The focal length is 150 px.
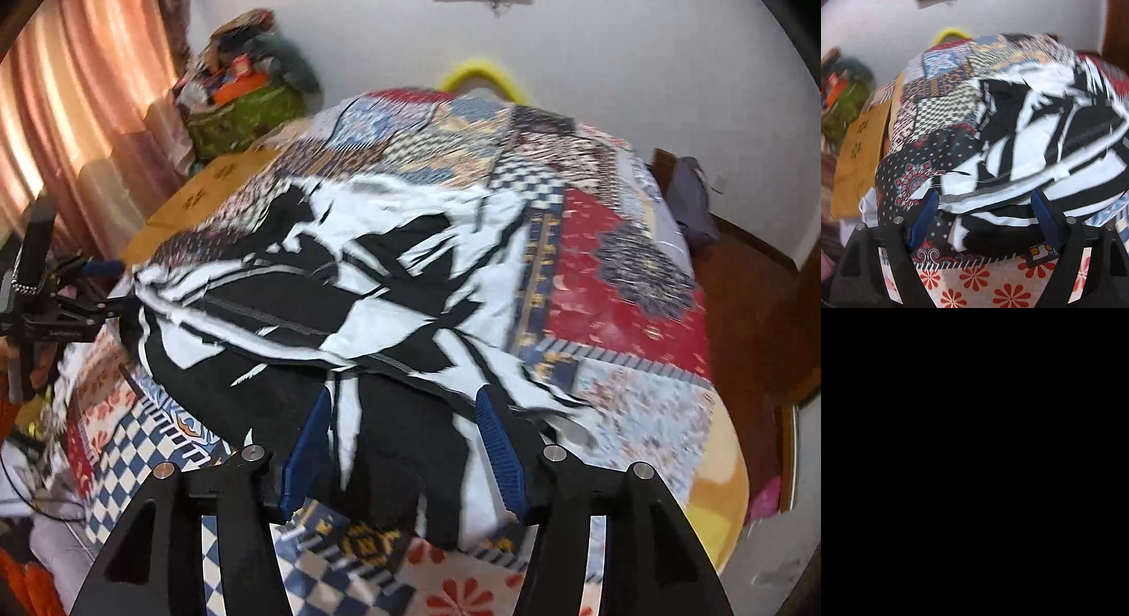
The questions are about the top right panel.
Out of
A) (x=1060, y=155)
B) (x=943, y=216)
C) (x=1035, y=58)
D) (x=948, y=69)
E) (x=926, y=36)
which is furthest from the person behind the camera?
(x=926, y=36)

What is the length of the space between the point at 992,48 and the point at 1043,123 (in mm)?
541

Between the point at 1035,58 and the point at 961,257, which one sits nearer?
the point at 961,257

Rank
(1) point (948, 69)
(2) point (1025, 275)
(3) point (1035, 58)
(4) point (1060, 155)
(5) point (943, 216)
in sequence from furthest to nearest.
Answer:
(1) point (948, 69) → (3) point (1035, 58) → (5) point (943, 216) → (4) point (1060, 155) → (2) point (1025, 275)

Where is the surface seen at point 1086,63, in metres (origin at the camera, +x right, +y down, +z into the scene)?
(0.264, -0.222, 0.224)

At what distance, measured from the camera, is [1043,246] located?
0.361 ft

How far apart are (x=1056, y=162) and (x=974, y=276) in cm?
16.0

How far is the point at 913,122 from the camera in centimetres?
38.2

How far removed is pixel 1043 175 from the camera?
5.43 inches

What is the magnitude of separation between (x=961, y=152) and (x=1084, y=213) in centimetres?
20.2

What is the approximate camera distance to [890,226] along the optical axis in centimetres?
6.6

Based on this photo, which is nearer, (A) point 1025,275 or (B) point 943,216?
(A) point 1025,275

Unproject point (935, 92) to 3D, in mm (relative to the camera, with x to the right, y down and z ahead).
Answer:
(-133, -204, 444)

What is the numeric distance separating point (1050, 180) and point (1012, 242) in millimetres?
75

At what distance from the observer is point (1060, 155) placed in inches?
5.55

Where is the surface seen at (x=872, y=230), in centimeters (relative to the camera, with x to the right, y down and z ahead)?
(-6.2, 4.5, 6.1)

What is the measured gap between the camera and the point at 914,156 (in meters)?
0.266

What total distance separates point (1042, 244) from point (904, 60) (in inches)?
62.65

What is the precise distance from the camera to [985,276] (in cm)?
11.8

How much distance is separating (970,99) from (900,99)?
30.1cm

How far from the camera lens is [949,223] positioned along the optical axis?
19.1cm

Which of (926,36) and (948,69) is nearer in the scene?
(948,69)

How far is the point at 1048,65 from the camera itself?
0.277 metres
